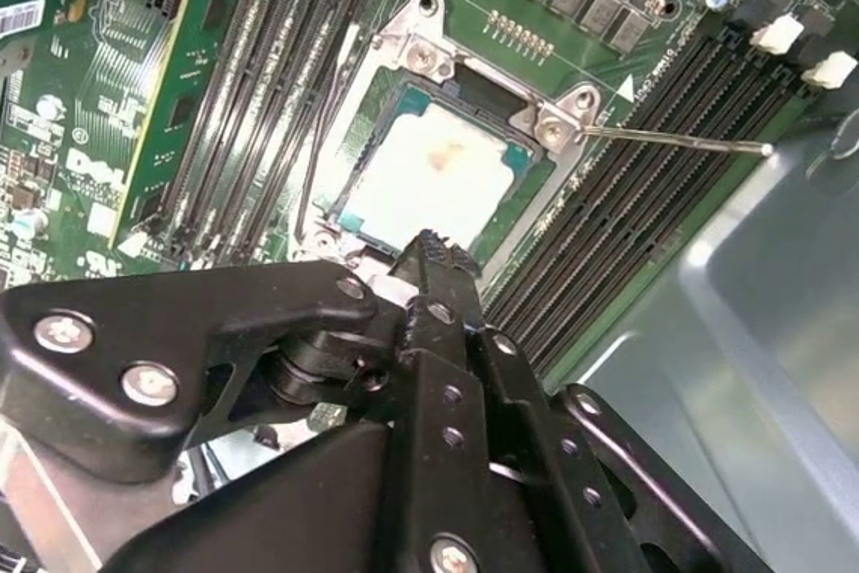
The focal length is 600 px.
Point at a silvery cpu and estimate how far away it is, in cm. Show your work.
Pixel: (433, 175)
Endpoints: (400, 247), (469, 116)
Apparent size = √((469 − 400)² + (247 − 116)²) = 148 px
Real size ≈ 4.9 cm
Depth = focal length × real size ÷ apparent size = 600 × 4.9 ÷ 148 = 19.9 cm
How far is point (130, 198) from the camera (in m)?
0.175
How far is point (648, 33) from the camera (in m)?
0.173
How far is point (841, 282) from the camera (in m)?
0.155
